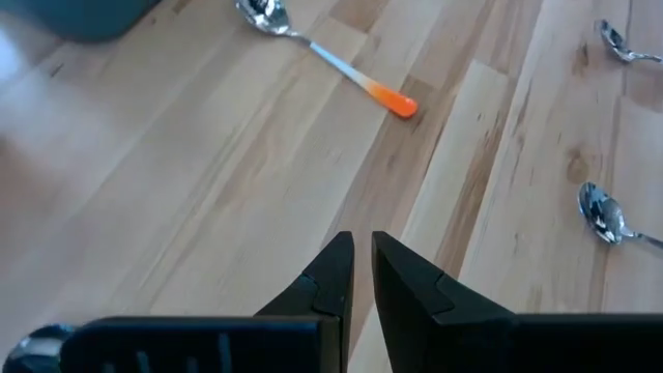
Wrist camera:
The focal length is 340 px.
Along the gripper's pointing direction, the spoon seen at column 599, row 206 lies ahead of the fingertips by 12.2cm.
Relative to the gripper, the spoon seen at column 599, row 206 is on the right.
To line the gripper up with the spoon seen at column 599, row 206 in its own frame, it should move 17.8cm to the right and 3.7cm down.
